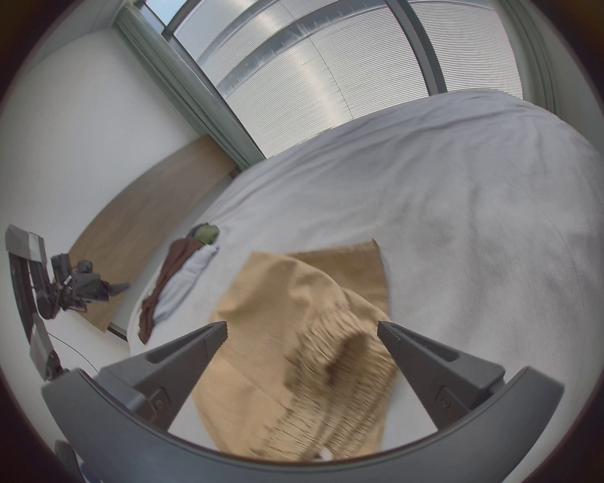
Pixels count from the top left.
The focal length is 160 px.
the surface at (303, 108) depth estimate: 96 centimeters.
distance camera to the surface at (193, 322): 28 centimeters.
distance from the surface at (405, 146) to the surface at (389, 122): 30 centimeters.
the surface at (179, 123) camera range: 95 centimeters.
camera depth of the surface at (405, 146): 31 centimeters.
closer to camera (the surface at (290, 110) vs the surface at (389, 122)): The surface at (389, 122).
